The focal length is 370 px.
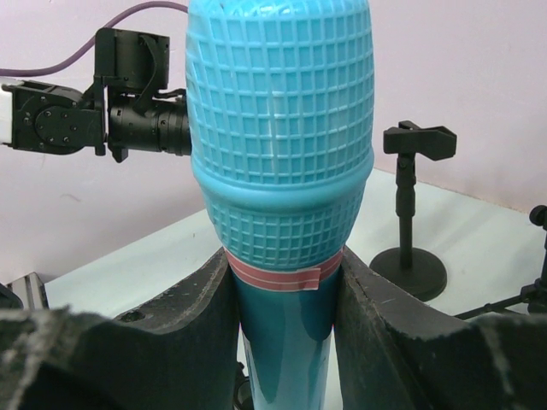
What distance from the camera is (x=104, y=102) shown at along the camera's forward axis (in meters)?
0.377

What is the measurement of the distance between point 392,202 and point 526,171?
0.229m

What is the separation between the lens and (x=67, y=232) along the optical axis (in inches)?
29.66

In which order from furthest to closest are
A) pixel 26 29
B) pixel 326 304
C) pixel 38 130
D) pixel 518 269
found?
1. pixel 26 29
2. pixel 518 269
3. pixel 38 130
4. pixel 326 304

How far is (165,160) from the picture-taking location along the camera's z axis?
2.690ft

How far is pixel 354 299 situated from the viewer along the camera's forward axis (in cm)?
9.2

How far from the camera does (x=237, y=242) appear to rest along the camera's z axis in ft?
0.273

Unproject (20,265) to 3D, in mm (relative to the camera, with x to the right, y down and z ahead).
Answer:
(-489, 117, 725)

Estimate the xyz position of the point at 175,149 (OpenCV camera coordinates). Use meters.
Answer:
(-0.103, -0.058, 0.394)

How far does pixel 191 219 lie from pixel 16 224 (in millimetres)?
320

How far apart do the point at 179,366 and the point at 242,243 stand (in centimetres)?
3.0

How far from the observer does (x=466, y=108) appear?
0.641 meters

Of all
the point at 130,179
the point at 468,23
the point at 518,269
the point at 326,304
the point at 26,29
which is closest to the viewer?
the point at 326,304

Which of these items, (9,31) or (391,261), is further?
(9,31)

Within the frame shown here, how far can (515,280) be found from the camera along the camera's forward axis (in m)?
0.481

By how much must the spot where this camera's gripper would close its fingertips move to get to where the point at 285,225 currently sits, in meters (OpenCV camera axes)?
(-0.003, -0.014, -0.075)

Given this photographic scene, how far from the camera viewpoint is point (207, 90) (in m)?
0.064

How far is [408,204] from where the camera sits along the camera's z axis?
461 mm

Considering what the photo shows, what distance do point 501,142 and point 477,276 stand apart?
262mm

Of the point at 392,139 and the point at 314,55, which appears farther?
the point at 392,139

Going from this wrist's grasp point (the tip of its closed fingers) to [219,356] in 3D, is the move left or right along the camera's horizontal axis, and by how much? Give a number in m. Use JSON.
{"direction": "left", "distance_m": 0.019}

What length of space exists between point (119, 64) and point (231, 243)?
339 millimetres

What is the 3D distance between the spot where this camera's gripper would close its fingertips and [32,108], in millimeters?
312

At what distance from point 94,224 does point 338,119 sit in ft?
2.663

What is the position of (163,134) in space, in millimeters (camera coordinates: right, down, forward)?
(-113, -73, 383)

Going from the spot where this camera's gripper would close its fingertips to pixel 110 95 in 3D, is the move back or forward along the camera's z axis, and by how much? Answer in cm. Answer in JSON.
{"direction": "forward", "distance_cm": 22.5}

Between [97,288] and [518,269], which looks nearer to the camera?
[518,269]
